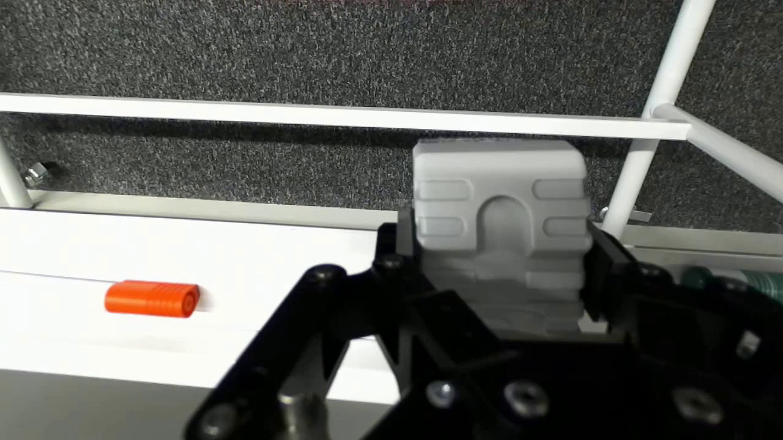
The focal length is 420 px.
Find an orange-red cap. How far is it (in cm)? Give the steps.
Location: (134, 297)
Endpoints: (151, 314), (153, 281)
Size in pixels = √((153 − 151)² + (314 − 281)²) = 33 px
Physical size ≈ 1.7 cm
Distance from the camera = focal length × physical size ÷ size in pixels = 420 × 1.7 ÷ 33 = 21.6 cm
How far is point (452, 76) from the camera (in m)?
0.795
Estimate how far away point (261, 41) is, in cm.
79.6
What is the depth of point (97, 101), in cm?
67.3
